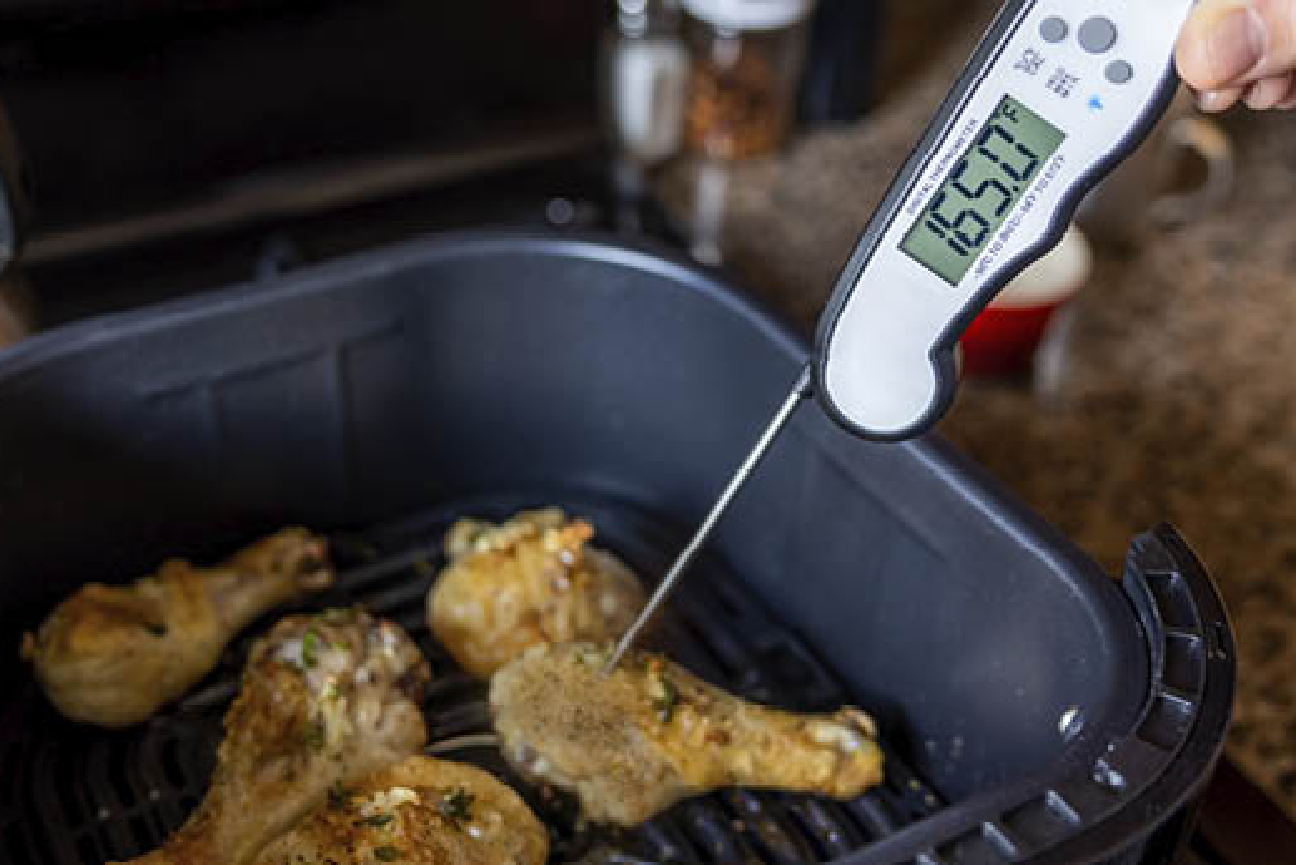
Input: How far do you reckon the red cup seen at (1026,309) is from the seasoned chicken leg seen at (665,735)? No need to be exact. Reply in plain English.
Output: Measured point to point, the red cup seen at (1026,309) and the seasoned chicken leg seen at (665,735) are 11 inches apart.
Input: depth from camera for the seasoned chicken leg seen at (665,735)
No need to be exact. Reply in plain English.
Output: The seasoned chicken leg seen at (665,735) appears at a camera distance of 24 inches.
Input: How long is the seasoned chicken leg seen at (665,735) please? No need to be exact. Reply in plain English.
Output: At its longest, the seasoned chicken leg seen at (665,735) measures roughly 4 inches.
